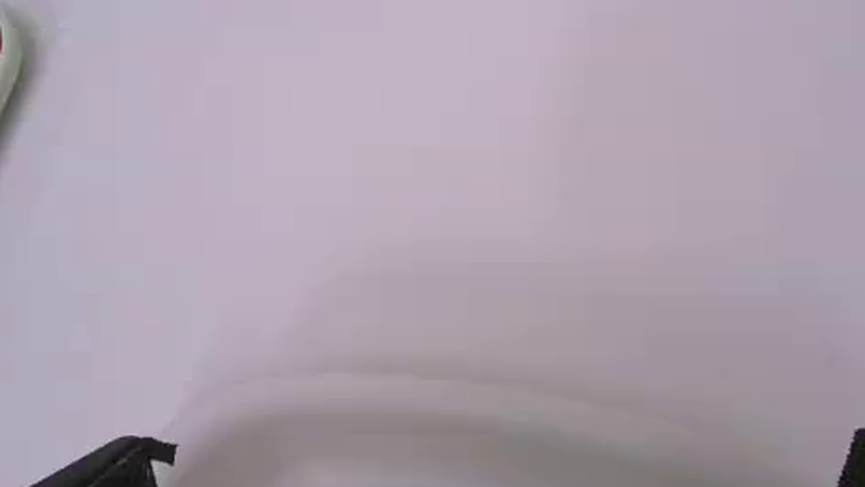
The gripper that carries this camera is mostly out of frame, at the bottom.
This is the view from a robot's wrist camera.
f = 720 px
### How far is the white dish seen at (461, 408) from my fingertips?
That's about 8.5cm.

